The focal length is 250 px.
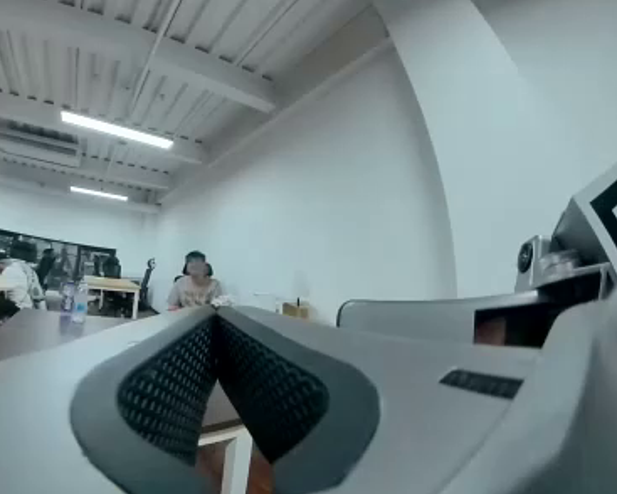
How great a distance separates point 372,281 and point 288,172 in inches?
51.07

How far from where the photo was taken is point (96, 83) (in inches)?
67.33

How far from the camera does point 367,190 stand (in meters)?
1.922

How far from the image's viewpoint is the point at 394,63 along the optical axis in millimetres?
1672

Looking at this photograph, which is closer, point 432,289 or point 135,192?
point 432,289

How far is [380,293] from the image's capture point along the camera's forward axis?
1857 millimetres

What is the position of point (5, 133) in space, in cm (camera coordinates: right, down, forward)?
(-439.7, -141.9, 172.1)

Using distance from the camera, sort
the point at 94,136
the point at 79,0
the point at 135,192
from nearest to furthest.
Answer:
the point at 79,0 → the point at 94,136 → the point at 135,192

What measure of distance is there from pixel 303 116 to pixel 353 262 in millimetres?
1461

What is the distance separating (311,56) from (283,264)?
2.031 meters

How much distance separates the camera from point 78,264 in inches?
164.02

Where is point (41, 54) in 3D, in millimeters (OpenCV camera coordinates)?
(-2517, -1792, 1048)

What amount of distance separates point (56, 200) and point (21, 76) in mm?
3187

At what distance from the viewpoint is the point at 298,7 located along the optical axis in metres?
1.487

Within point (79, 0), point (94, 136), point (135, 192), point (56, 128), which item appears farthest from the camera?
point (135, 192)

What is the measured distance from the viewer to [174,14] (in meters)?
1.261

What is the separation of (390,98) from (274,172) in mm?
1361

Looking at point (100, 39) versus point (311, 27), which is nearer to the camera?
point (100, 39)

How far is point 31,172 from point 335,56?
577.3 centimetres

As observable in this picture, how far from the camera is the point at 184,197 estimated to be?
13.765 ft

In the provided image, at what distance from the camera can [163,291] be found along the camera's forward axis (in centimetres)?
471.4

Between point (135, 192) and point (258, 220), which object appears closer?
point (258, 220)

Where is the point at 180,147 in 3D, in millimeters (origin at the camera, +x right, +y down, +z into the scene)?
(-1884, -1479, 3265)
